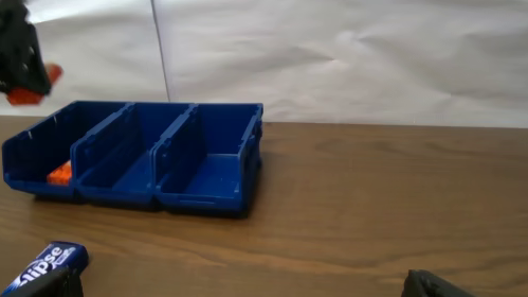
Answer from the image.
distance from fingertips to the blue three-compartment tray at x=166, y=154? 30.9 cm
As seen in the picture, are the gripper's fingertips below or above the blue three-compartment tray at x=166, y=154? below
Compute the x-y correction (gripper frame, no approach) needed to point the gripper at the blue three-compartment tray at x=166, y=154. 9.5 cm left and 10.2 cm down
